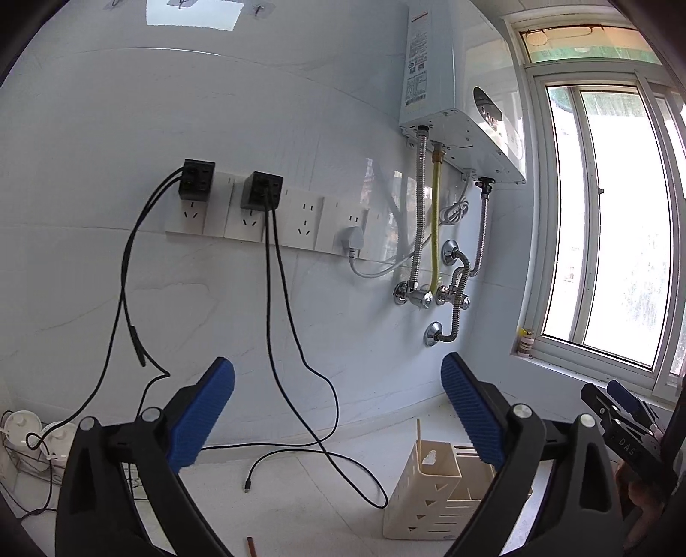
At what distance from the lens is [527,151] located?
57.6cm

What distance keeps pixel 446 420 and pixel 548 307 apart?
0.451 m

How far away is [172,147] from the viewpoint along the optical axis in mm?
269

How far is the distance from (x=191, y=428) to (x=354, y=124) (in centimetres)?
48.3

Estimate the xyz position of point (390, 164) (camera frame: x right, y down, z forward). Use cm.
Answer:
(9.8, -23.6, 46.1)

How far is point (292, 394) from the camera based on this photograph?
0.447 m

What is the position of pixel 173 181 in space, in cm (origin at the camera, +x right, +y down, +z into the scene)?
(-21.4, -13.8, 27.2)

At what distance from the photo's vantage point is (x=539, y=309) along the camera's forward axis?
24.43 inches

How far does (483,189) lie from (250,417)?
0.726m

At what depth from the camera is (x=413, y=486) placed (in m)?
0.246

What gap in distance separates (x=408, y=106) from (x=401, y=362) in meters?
0.550

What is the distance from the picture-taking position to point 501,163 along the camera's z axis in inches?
17.61

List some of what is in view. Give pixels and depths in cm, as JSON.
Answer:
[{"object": "cream utensil holder", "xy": [429, 493], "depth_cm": 24.0}]

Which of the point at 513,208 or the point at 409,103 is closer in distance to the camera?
the point at 409,103

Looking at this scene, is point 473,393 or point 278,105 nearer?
point 473,393

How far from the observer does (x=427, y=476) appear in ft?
0.783

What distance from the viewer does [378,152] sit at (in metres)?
0.442

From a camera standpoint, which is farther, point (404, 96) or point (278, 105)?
point (404, 96)
